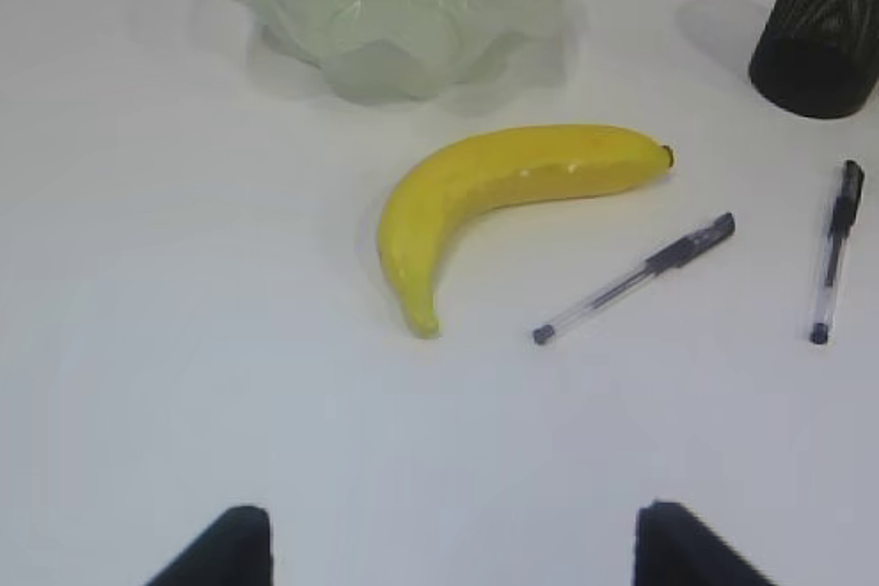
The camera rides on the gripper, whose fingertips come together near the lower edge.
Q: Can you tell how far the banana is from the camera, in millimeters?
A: ~473 mm
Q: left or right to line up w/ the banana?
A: right
